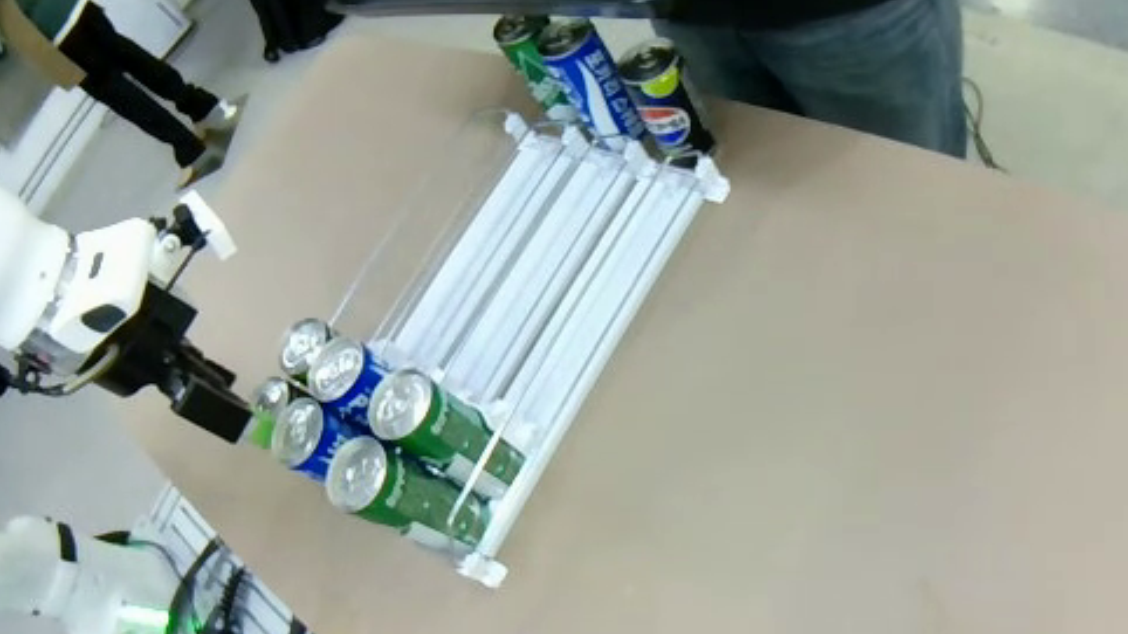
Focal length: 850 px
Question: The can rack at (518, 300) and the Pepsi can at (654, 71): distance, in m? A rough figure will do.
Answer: 0.23 metres

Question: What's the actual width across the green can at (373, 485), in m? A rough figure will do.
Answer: 0.04 metres

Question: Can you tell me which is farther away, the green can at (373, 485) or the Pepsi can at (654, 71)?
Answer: the Pepsi can

